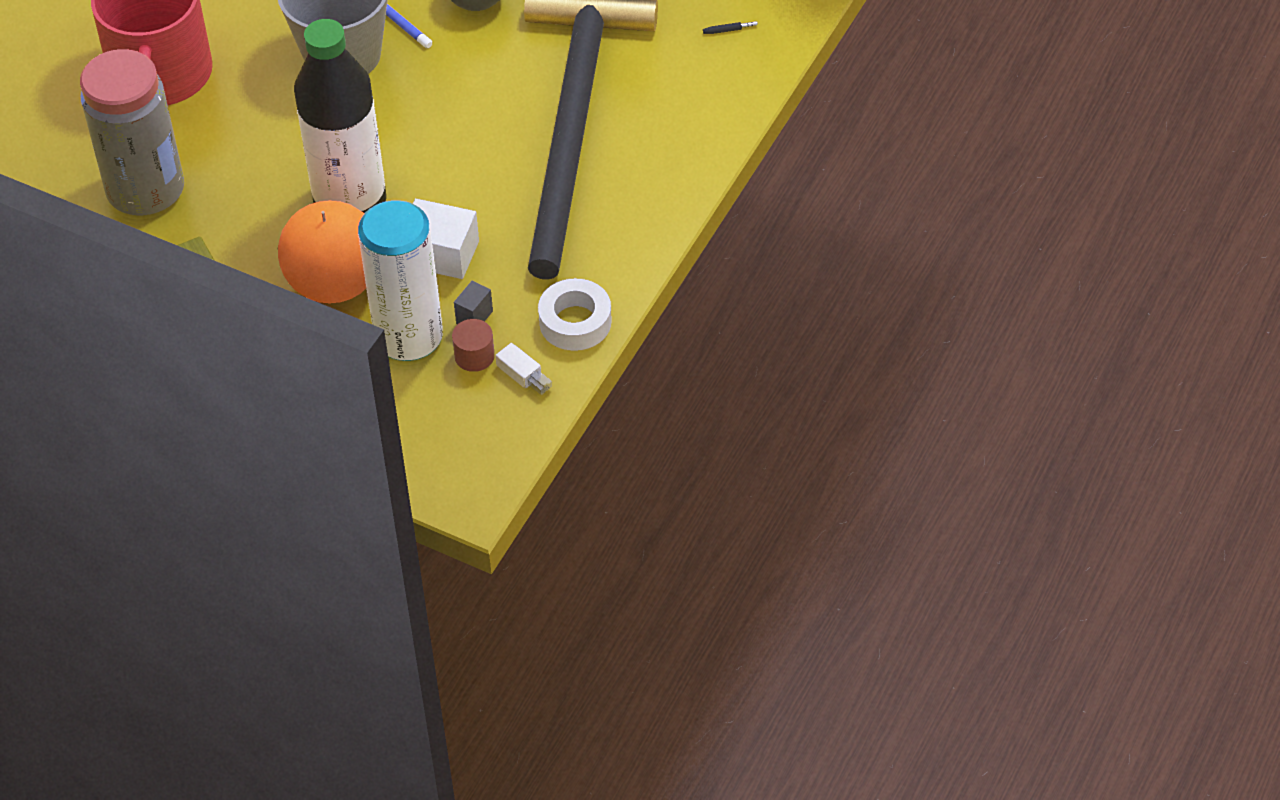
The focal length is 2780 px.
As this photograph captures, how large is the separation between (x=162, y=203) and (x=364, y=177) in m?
0.170

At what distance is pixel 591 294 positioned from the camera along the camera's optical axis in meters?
2.146

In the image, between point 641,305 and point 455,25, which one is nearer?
point 641,305

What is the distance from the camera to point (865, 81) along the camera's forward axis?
10.312 feet

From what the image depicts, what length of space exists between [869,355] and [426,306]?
911mm

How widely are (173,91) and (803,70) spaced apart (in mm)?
522

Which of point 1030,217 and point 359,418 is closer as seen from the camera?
point 359,418

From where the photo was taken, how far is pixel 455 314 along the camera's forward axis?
2.146 metres

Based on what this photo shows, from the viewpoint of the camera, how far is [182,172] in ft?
7.340

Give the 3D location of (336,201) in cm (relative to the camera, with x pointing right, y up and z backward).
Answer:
(-23.5, 15.4, -215.2)

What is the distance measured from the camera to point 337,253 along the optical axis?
211.6cm

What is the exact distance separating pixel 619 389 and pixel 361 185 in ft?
2.447

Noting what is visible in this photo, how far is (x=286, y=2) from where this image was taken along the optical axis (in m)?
2.285

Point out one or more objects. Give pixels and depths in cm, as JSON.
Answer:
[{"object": "plug", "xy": [727, 27], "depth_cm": 233.4}, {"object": "can", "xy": [401, 278], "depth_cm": 205.1}]

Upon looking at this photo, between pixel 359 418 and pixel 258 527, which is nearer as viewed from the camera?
pixel 359 418

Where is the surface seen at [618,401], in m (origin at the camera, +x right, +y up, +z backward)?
(-0.022, -0.002, -2.877)

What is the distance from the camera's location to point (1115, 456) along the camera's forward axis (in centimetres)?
282.2

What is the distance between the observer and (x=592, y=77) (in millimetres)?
2288
